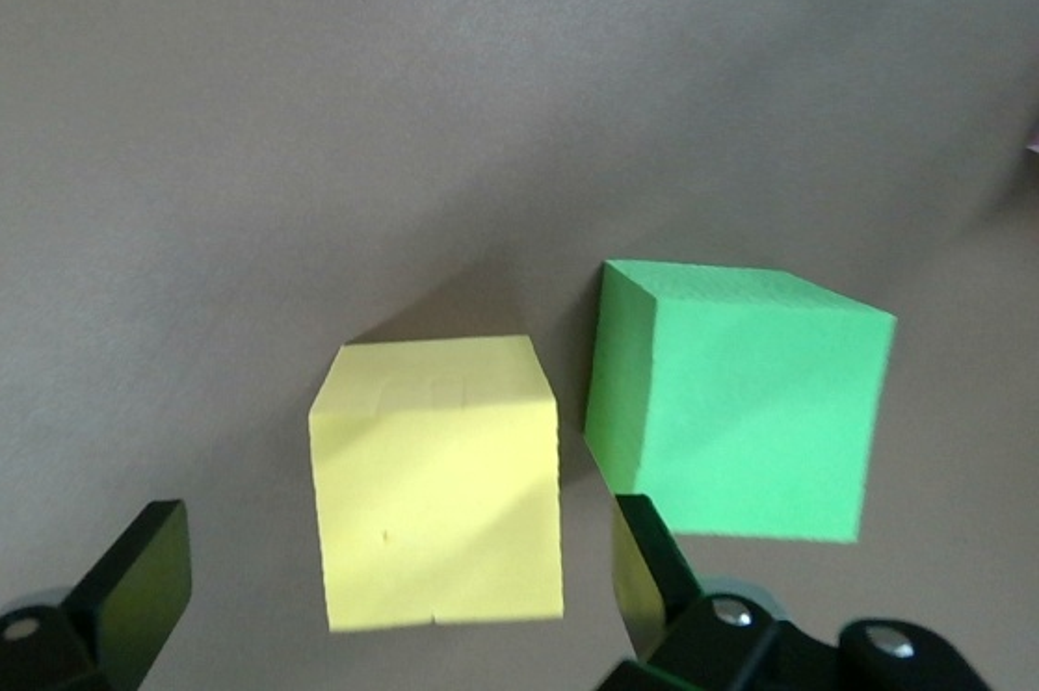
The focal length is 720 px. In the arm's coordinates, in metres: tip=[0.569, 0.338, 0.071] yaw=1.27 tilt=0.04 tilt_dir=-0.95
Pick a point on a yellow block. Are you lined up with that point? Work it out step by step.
Yellow block: at (437, 482)
Spot straight below the gripper: (406, 473)
Error right in the image ≈ 0.008 m
Error up in the image ≈ -0.003 m
Image right, in the arm's axes = (cos(yaw), sin(yaw)) = (cos(1.27), sin(1.27)) = (0.296, 0.955)
Image up, in the arm's axes = (-sin(yaw), cos(yaw)) = (-0.955, 0.296)
Move = error right × image right + error up × image up = 0.008 × (0.296, 0.955) + (-0.003) × (-0.955, 0.296) = (0.005, 0.007) m
Goal = tip + move = (0.569, 0.338) + (0.005, 0.007) = (0.574, 0.345) m
Length of the move = √(0.005² + 0.007²) = 0.009 m
Lined up (within 0.02 m)? 0.009 < 0.02, so yes
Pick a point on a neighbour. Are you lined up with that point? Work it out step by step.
Neighbour: at (744, 396)
Spot straight below the gripper: (406, 473)
Error right in the image ≈ 0.085 m
Error up in the image ≈ 0.019 m
Image right, in the arm's axes = (cos(yaw), sin(yaw)) = (cos(1.27), sin(1.27)) = (0.296, 0.955)
Image up, in the arm's axes = (-sin(yaw), cos(yaw)) = (-0.955, 0.296)
Move = error right × image right + error up × image up = 0.085 × (0.296, 0.955) + 0.019 × (-0.955, 0.296) = (0.007, 0.087) m
Goal = tip + move = (0.569, 0.338) + (0.007, 0.087) = (0.576, 0.425) m
Length of the move = √(0.007² + 0.087²) = 0.087 m
Lined up (within 0.02 m)? 0.087 ≥ 0.02, so no
